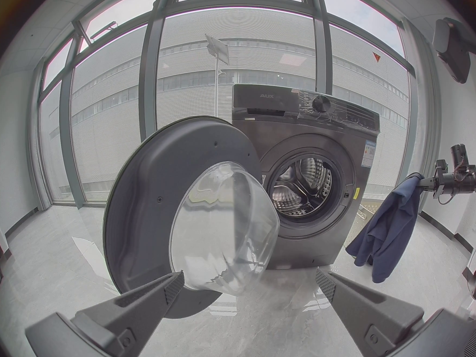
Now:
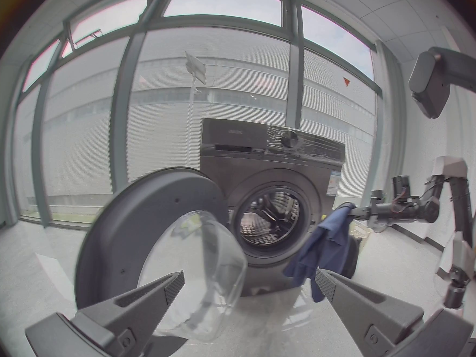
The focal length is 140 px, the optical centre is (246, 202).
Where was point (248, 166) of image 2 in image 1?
[281, 131]
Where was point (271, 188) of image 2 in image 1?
[304, 154]
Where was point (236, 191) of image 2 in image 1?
[269, 155]
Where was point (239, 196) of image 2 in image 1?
[272, 161]
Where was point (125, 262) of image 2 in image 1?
[162, 192]
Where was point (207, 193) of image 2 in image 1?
[242, 147]
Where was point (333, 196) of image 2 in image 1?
[367, 169]
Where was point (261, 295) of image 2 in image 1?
[288, 270]
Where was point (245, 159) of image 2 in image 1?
[278, 123]
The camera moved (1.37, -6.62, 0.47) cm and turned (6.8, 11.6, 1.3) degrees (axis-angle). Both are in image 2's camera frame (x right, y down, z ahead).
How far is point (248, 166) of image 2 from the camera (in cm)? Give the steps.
In image 1: (281, 131)
Lens distortion: too large to triangulate
Depth by eye ≈ 46.0 cm
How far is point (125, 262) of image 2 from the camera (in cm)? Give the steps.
In image 1: (162, 192)
Lens distortion: too large to triangulate
Depth by eye ≈ 12.9 cm
